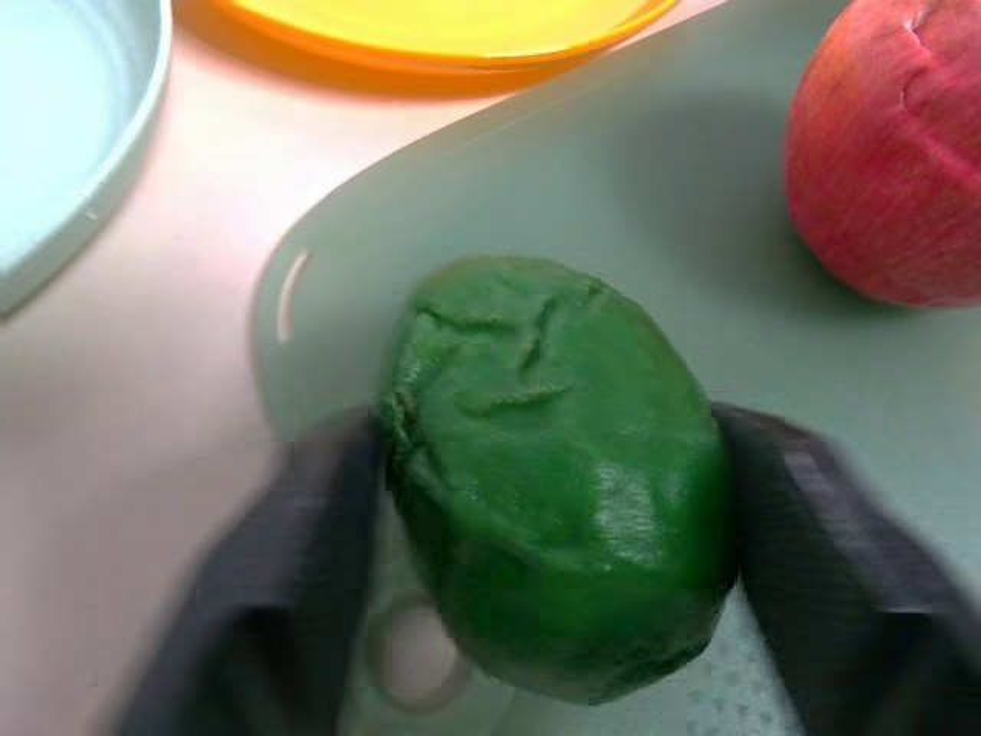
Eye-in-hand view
### How long would the dark green bumpy fruit be if I held it up to a ruler (mm)? Roughly is fine.
67

### width of the dark green bumpy fruit (mm)? Roughly is fine.
46

### please estimate depth for the dark green bumpy fruit
I need it in mm. Roughly is fine.
76

### how far away is the apple from the camera in this shot
I need it in mm. Roughly is fine.
114

